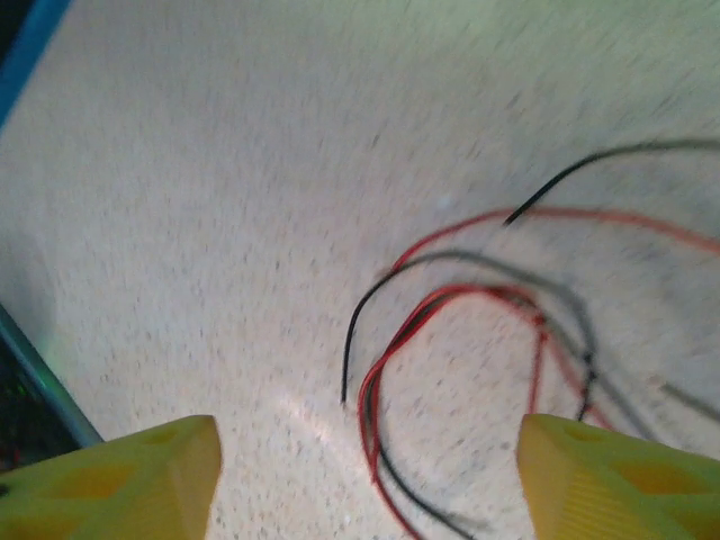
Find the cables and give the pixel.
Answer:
(375, 385)

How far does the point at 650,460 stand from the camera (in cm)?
7.1

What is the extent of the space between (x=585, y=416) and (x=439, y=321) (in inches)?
3.42

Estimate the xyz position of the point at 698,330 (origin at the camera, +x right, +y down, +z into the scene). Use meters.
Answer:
(0.157, 0.026, 0.203)

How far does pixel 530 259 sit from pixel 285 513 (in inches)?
8.24

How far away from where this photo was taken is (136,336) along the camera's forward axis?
0.337 m

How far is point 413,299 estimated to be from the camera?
25.8 centimetres

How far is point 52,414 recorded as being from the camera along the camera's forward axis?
0.353 meters

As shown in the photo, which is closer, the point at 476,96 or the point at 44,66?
the point at 476,96

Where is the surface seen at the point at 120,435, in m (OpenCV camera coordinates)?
(-0.181, 0.121, 0.328)

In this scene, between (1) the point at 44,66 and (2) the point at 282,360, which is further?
(1) the point at 44,66

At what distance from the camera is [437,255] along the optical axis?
25.7 centimetres

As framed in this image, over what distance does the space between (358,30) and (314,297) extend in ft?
0.610

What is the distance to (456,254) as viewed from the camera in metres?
0.253

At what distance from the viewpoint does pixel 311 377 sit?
0.904ft

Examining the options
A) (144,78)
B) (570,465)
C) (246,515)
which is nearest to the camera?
(570,465)

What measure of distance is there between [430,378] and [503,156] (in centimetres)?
13.3

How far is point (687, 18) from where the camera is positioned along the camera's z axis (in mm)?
225
